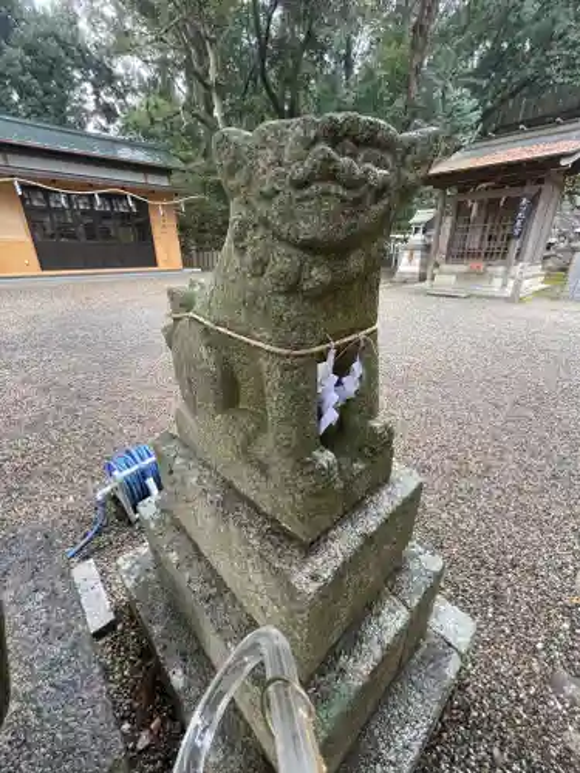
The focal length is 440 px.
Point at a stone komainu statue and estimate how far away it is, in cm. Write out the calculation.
Pixel: (293, 308)
Edge pixels: (268, 512), (324, 116)
Span in the image = sqrt((324 - 268)^2 + (512 - 116)^2) = 400 px
Real span: about 71.9 cm
Distance = focal length * real span / span in the image = 440 * 71.9 / 400 = 79.1 cm
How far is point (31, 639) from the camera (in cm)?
95.2
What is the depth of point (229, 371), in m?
0.917
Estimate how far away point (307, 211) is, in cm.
68.1
